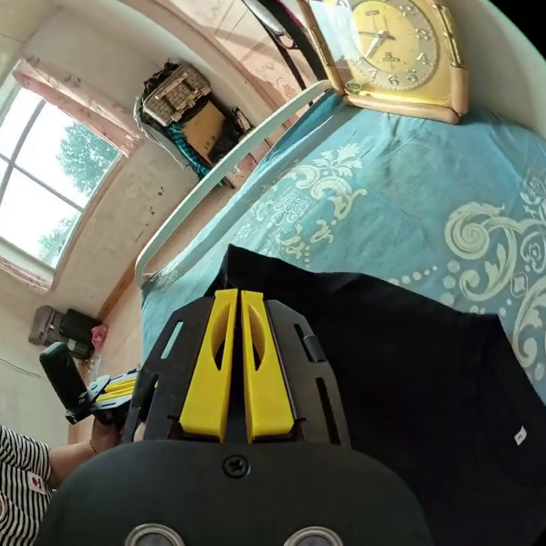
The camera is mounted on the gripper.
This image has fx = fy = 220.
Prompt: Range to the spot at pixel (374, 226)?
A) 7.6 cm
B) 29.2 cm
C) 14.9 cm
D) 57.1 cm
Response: B)

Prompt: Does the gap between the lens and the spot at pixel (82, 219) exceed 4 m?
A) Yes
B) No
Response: B)

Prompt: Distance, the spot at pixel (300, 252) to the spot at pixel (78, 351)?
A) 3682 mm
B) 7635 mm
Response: A)

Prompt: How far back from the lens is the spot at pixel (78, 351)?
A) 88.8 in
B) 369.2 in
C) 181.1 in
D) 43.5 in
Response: A)

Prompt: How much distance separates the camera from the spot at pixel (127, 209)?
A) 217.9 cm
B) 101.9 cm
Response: A)

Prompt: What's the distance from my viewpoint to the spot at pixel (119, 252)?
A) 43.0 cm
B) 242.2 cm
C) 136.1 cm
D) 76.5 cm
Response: B)

